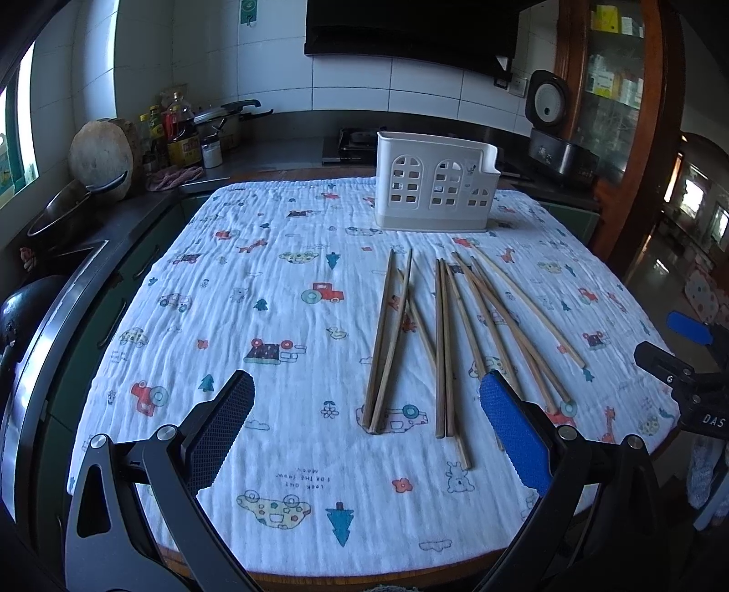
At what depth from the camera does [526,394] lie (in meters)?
0.216

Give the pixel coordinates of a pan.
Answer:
[68,209]

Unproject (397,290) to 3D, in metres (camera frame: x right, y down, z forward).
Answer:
(0.033, -0.004, 0.317)

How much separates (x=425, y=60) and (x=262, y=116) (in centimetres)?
72.1

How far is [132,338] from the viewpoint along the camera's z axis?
22.9cm

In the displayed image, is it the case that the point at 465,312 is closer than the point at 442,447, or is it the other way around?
the point at 442,447

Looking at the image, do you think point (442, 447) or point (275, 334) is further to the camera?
point (275, 334)

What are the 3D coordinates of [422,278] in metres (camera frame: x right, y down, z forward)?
(0.066, -0.020, 0.334)

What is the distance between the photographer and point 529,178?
2.804 ft

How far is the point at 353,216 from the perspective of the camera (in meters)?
0.452

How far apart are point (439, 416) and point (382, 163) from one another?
0.324 m

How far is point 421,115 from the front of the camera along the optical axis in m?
1.036

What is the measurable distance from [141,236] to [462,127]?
1.303m

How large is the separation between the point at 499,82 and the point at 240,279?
1.384 metres

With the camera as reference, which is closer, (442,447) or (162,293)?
(442,447)

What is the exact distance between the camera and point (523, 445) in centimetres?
6.9

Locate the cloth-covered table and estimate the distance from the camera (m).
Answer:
[274, 455], 0.172 m

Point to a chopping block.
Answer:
[103,155]

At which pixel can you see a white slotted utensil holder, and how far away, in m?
[433,187], 0.378 m

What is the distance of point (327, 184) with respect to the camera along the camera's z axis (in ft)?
1.839

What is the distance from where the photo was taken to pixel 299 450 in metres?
0.179
